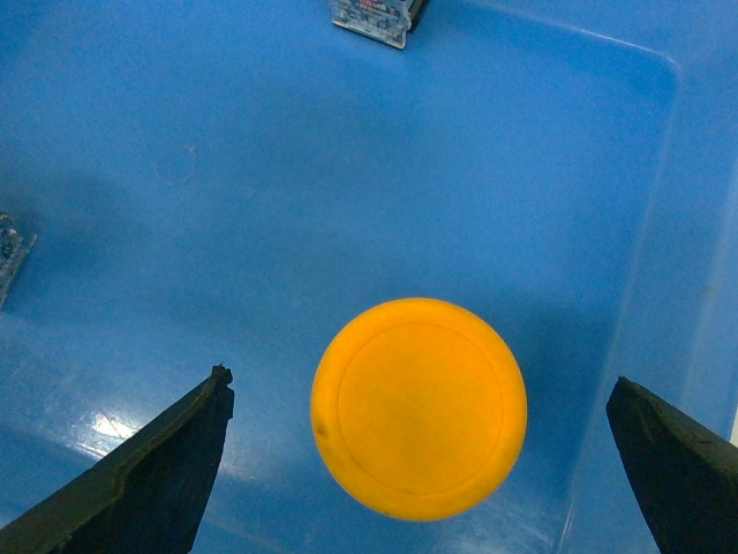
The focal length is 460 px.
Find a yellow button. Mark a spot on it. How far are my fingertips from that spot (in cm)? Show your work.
Where the fingertips would meet: pixel (417, 392), depth ≈ 10.1 cm
Yellow button: pixel (419, 406), depth ≈ 7.9 cm
Forward = object depth - fingertip depth = 7.9 - 10.1 = -2.2 cm
Right of the fingertips ≈ -0.2 cm
Down from the fingertips ≈ -0.3 cm
Straight-line distance = √(forward² + right² + down²) = √((-2.2)² + (-0.2)² + (-0.3)²) = 2.2 cm
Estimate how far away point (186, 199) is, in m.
0.17
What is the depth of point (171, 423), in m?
0.08
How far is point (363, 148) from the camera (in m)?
0.17
